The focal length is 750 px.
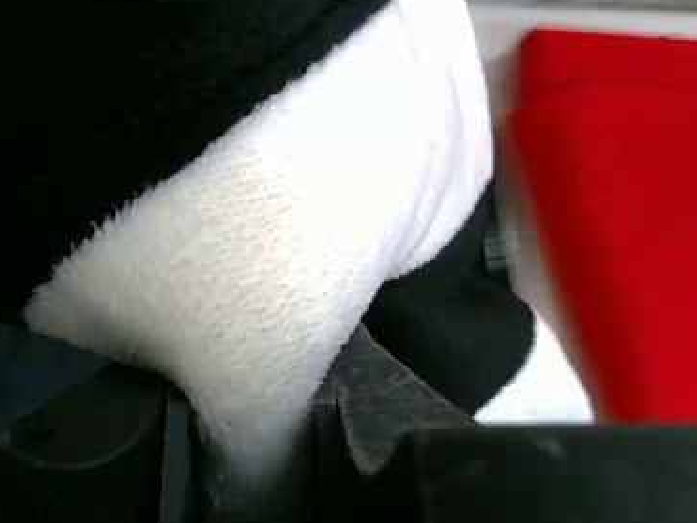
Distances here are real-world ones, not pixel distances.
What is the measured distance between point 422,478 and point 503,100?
0.483m

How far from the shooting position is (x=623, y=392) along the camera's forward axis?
1.444 feet

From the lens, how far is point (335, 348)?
98 mm

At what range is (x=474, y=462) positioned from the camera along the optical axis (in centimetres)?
3.4

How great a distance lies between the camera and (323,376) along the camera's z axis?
0.094m

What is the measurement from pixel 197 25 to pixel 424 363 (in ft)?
0.236

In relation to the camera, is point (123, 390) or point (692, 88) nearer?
point (123, 390)

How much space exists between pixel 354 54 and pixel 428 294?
0.050 metres

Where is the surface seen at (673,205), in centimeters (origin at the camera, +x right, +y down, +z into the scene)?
(20.3, -3.6, 48.1)

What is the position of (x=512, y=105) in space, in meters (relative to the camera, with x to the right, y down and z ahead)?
(0.105, -0.100, 0.480)

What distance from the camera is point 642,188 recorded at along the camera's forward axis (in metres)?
0.475

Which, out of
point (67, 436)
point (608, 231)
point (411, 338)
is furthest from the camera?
point (608, 231)

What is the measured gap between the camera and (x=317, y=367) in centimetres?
9.4

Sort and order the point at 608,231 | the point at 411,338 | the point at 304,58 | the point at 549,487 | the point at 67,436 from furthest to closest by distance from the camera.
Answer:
the point at 608,231 → the point at 411,338 → the point at 304,58 → the point at 67,436 → the point at 549,487

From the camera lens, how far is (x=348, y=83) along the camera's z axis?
0.341 feet

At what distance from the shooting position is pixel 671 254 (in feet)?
1.550

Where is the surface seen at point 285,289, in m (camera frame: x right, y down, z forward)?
(-0.008, 0.003, 0.092)

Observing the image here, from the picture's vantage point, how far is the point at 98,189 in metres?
0.088

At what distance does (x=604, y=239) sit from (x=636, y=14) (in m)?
0.226

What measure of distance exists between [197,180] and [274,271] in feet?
0.049

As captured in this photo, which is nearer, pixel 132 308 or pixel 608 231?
pixel 132 308

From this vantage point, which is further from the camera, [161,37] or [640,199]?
[640,199]
